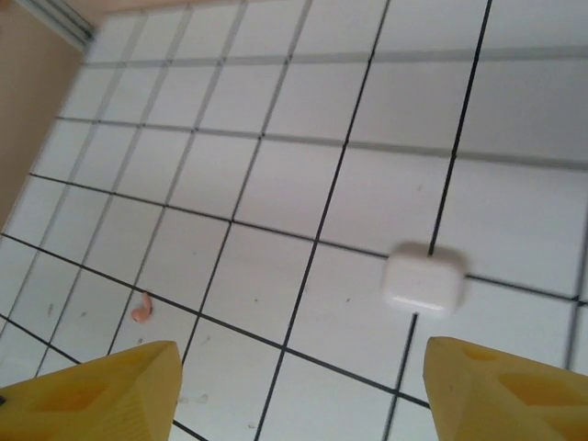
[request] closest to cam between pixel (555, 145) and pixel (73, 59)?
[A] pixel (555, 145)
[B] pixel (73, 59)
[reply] [A] pixel (555, 145)
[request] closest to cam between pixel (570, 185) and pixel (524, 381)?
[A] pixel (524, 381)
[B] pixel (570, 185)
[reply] [A] pixel (524, 381)
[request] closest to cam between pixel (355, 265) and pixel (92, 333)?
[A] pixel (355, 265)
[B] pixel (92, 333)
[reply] [A] pixel (355, 265)
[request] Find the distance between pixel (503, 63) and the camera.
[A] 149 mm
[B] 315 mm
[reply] [B] 315 mm
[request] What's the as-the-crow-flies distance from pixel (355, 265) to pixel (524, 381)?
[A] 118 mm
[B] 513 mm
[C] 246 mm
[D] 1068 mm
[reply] [C] 246 mm
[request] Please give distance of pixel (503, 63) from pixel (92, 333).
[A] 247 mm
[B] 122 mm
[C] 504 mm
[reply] [C] 504 mm
